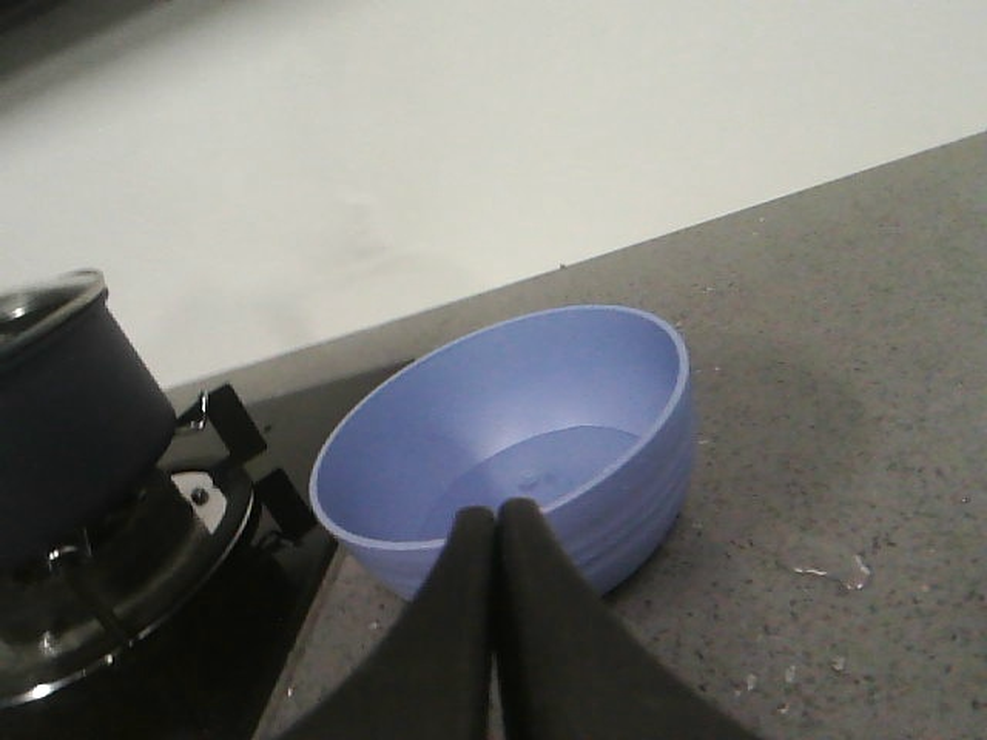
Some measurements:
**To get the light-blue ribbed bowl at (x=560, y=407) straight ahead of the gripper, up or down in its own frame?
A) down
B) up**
A) down

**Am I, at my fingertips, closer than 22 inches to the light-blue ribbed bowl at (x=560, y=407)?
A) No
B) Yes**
B) Yes

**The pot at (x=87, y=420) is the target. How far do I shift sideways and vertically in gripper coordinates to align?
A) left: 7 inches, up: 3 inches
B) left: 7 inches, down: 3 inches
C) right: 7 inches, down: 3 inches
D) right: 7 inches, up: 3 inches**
B) left: 7 inches, down: 3 inches

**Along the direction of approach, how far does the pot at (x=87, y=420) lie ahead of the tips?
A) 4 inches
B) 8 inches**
B) 8 inches

